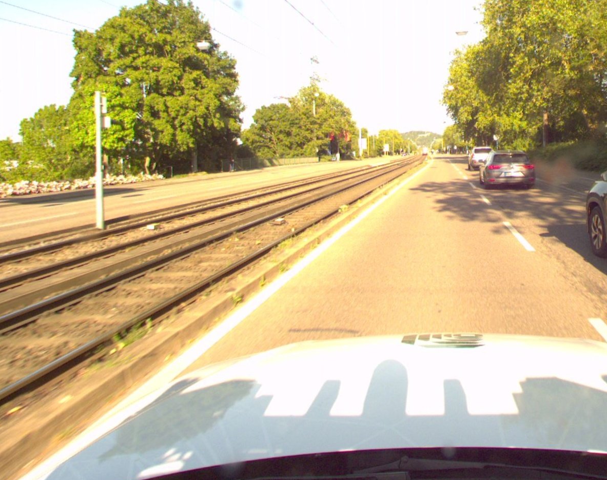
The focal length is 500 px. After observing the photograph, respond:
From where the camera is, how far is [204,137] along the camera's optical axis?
48.1m

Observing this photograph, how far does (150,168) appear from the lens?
2031 inches

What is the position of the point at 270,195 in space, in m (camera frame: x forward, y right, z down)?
(22.51, -1.25, -1.91)

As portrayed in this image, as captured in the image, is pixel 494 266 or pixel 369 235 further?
pixel 369 235

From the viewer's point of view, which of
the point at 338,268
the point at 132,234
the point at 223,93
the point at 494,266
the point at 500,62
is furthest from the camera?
the point at 223,93

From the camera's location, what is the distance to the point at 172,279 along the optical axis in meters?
8.30

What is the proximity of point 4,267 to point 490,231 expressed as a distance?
8399mm

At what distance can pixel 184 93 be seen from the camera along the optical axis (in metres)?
43.1

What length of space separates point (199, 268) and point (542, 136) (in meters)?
38.6

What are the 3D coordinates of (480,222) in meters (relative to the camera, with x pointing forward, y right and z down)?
(9.79, 3.61, -0.29)

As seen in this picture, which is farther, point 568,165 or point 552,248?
point 568,165

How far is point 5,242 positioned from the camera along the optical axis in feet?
43.5

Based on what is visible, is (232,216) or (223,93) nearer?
(232,216)

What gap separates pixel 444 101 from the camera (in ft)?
236

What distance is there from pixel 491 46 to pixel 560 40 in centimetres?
1398

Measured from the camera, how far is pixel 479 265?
246 inches

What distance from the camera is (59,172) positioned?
61948 millimetres

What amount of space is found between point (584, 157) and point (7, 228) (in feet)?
83.5

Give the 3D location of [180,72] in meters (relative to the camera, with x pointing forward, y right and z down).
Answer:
(43.54, -9.79, -13.81)

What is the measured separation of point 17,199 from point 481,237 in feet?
83.4

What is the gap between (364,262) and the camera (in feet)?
23.3

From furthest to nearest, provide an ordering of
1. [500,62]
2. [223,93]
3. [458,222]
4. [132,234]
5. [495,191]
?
[223,93] → [500,62] → [495,191] → [132,234] → [458,222]

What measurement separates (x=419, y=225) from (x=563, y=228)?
279 cm
